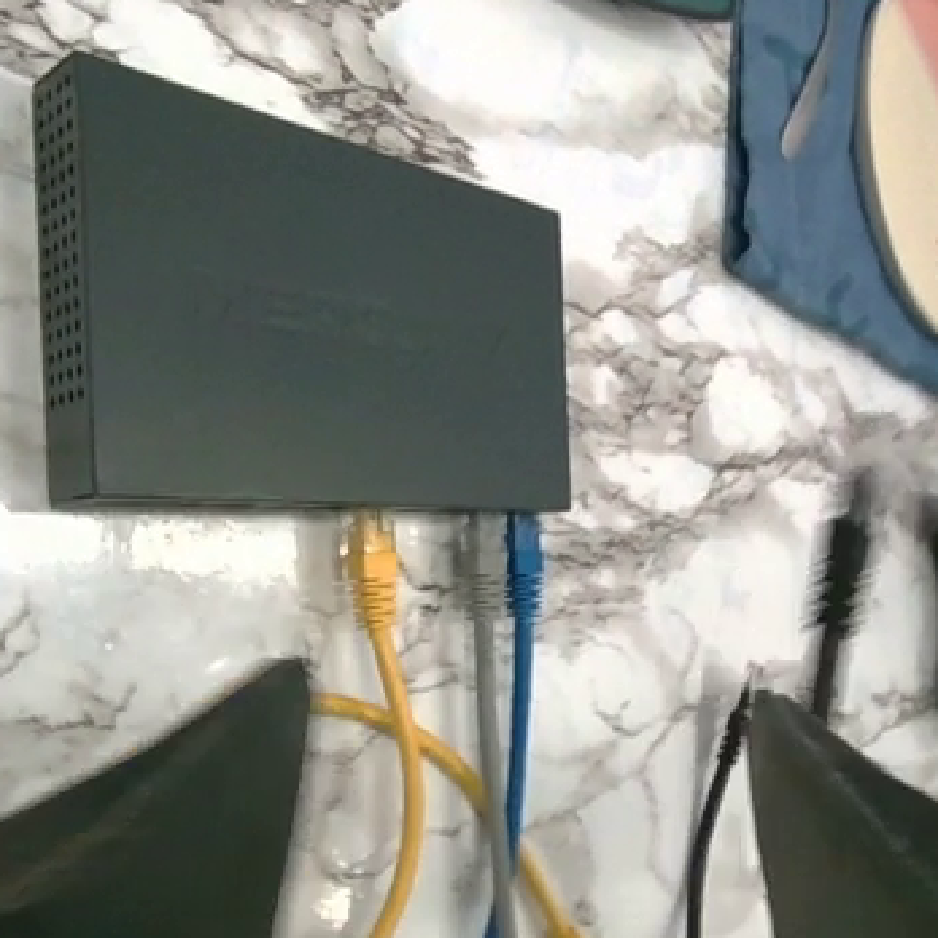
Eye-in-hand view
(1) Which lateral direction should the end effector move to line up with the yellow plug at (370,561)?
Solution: Left.
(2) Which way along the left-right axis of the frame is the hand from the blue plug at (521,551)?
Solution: Right.
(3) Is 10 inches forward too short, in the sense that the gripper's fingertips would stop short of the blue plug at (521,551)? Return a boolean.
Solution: False
